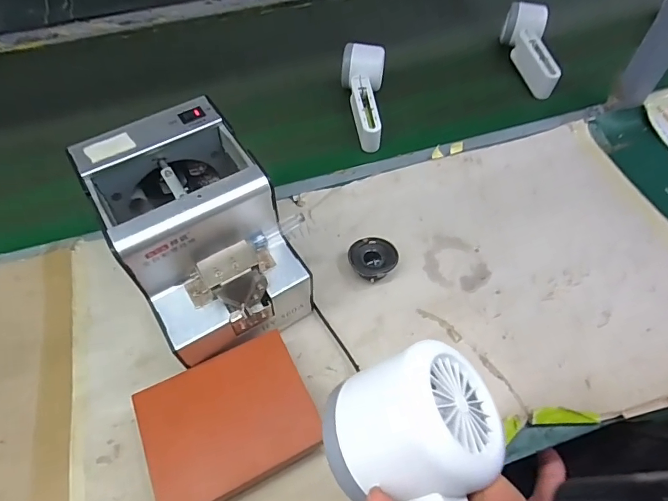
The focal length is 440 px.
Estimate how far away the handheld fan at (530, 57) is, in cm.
65.2
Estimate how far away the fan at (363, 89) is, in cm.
58.2
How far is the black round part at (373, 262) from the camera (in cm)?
45.7
